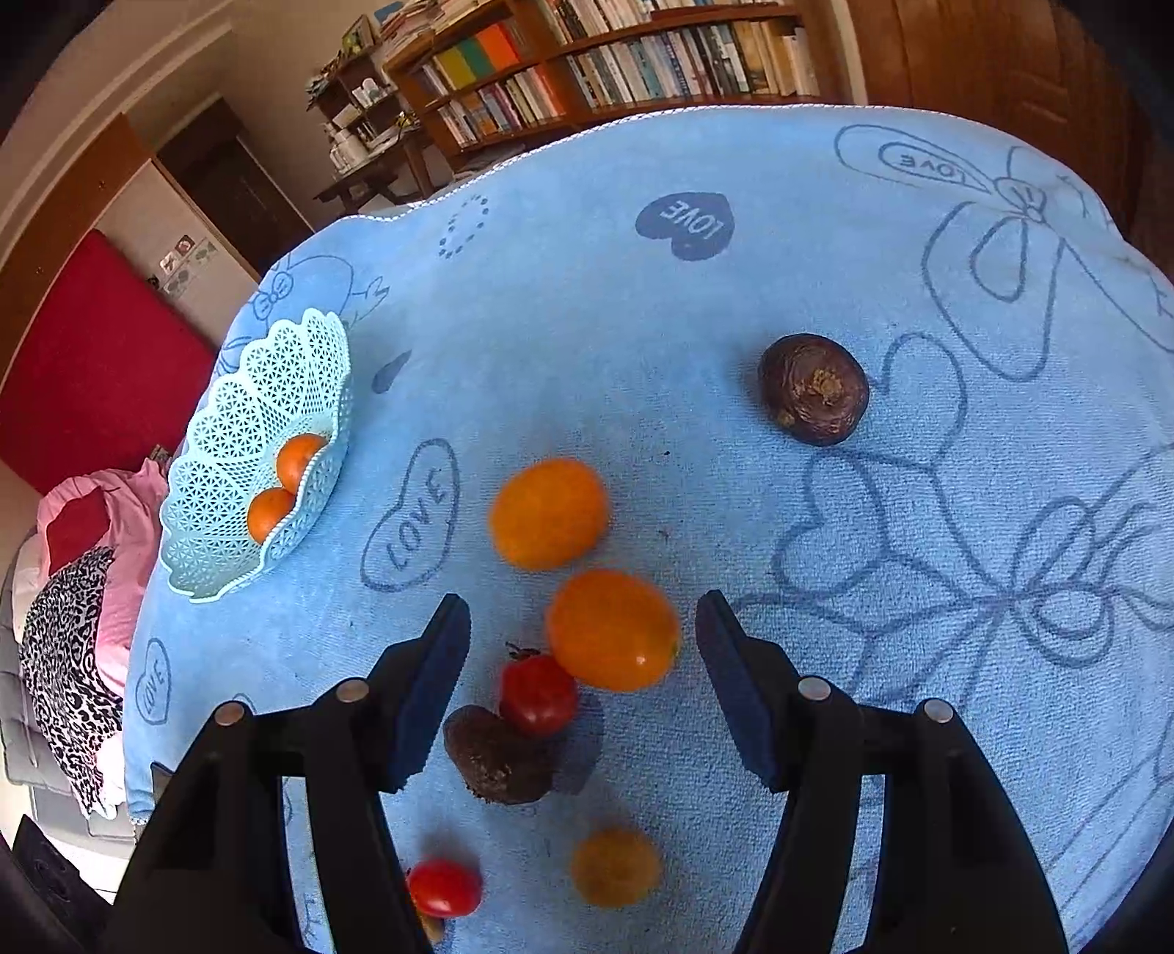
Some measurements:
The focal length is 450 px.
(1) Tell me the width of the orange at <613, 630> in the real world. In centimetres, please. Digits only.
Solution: 4.2
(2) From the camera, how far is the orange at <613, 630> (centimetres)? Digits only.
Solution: 12.3
